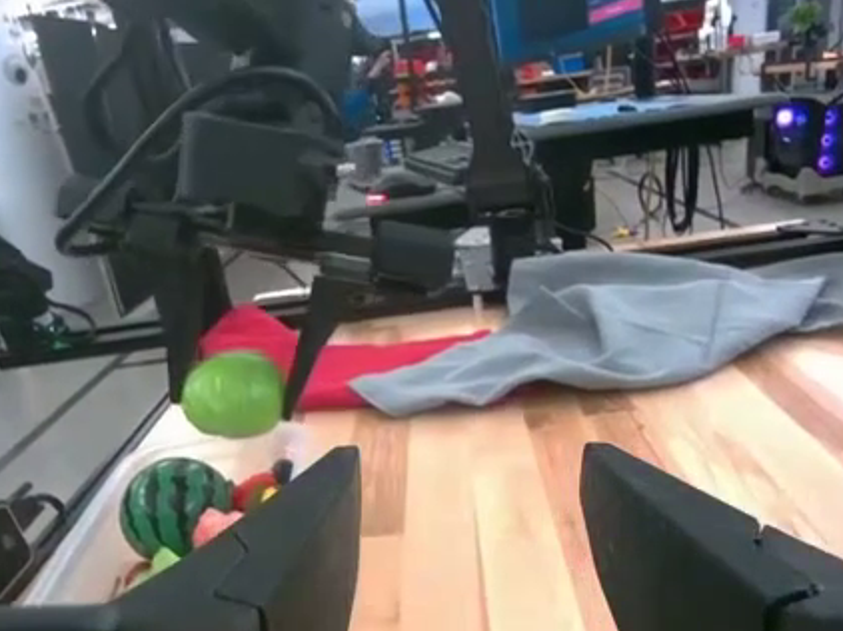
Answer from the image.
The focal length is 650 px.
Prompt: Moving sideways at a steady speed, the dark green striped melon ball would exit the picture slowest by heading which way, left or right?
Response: right

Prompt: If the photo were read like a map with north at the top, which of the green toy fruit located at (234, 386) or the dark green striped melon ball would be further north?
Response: the green toy fruit

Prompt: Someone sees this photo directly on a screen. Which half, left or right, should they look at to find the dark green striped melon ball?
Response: left

